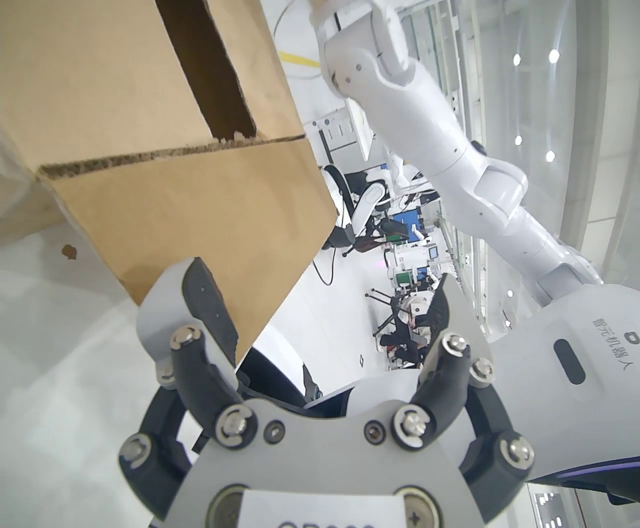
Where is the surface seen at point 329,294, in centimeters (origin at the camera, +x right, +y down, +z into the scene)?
(4.6, 31.9, 250.1)

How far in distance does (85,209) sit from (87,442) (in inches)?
9.07

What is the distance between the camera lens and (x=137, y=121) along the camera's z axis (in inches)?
4.64

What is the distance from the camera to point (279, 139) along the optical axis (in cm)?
26.9

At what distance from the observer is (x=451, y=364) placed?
7.5 centimetres

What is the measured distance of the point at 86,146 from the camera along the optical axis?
3.75 inches

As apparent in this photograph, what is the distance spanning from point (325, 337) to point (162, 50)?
2246mm

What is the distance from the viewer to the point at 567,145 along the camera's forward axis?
17.863ft

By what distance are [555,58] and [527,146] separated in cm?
198.4

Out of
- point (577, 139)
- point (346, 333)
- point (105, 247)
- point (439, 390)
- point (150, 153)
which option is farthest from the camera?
point (577, 139)

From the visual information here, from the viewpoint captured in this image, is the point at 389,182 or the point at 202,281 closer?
the point at 202,281

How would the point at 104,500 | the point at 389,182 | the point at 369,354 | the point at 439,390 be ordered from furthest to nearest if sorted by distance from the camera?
the point at 369,354 > the point at 389,182 > the point at 104,500 > the point at 439,390

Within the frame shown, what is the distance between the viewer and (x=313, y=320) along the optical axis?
6.863ft

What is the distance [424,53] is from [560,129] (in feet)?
12.548

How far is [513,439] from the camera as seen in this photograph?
0.066 meters

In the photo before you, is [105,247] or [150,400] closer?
[105,247]

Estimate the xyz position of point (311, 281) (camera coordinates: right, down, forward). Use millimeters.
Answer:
(-128, 160, 2178)

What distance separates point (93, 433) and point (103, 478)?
43 millimetres

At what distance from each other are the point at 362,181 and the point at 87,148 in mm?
2247

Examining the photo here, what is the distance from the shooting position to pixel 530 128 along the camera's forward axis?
18.222ft

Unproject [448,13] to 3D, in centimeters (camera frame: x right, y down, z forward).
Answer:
(268.4, -551.9, 475.5)

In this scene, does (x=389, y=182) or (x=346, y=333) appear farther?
(x=346, y=333)

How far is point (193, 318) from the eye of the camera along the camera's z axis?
84mm
